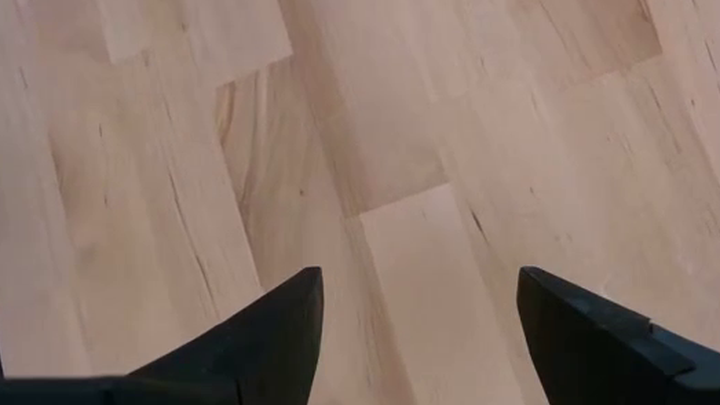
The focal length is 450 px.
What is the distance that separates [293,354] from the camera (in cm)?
8.1

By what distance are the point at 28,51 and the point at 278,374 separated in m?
0.258

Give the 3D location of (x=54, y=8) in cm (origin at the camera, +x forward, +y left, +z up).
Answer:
(24.3, 15.9, 10.1)

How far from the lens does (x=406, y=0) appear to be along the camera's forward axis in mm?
193

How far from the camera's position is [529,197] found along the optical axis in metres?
0.173

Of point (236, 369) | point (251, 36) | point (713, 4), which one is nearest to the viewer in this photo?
point (236, 369)

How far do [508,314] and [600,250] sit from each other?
0.140ft

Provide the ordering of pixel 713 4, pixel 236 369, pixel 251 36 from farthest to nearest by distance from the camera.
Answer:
1. pixel 251 36
2. pixel 713 4
3. pixel 236 369

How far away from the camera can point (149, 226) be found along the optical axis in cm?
21.7

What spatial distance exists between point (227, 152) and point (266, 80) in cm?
3.7

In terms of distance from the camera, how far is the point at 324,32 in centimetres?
20.2

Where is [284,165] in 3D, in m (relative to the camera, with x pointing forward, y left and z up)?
(0.201, 0.033, 0.016)

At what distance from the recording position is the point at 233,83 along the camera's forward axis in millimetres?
211

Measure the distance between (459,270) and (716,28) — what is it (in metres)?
0.133

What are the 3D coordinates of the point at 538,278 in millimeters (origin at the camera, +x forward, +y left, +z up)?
(96, -39, -17)

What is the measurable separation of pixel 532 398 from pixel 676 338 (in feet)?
0.376

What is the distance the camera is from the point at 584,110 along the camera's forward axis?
6.71 inches

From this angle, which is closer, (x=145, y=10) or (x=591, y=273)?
(x=591, y=273)

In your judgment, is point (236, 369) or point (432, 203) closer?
point (236, 369)

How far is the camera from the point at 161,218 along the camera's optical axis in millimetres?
215

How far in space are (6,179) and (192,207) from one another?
111mm

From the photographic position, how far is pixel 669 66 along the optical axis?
0.537ft

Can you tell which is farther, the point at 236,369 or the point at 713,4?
the point at 713,4
